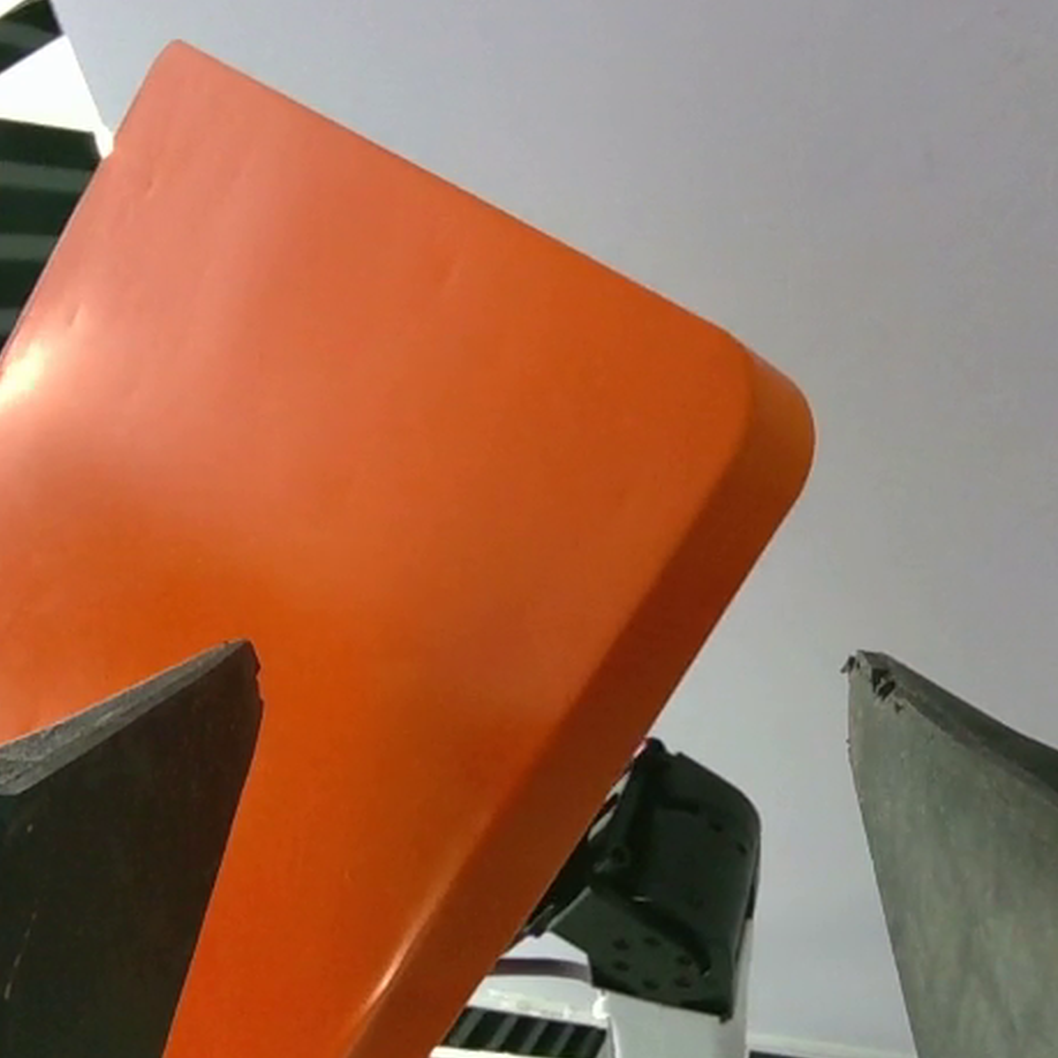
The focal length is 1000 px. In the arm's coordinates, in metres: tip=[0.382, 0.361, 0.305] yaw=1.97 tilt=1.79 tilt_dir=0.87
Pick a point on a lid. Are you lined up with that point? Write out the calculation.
Lid: at (353, 630)
Where the gripper would land if lowered straight down: (597, 656)
Offset right in the image ≈ 0.009 m (measured in the arm's xy plane; from this camera angle, the point appears left of the landing spot)
Offset up in the image ≈ -0.006 m (measured in the arm's xy plane; from this camera angle, the point appears above the landing spot)
Image right, in the arm's axes = (cos(yaw), sin(yaw)) = (cos(1.97), sin(1.97)) = (-0.389, 0.921)
Image up, in the arm's axes = (-sin(yaw), cos(yaw)) = (-0.921, -0.389)
Move = offset right × image right + offset up × image up = 0.009 × (-0.389, 0.921) + (-0.006) × (-0.921, -0.389) = (0.002, 0.011) m
New position = tip + move = (0.382, 0.361) + (0.002, 0.011) = (0.384, 0.372) m
Distance to move = √(0.002² + 0.011²) = 0.011 m
Lined up (within 0.02 m)? 0.011 < 0.02, so yes
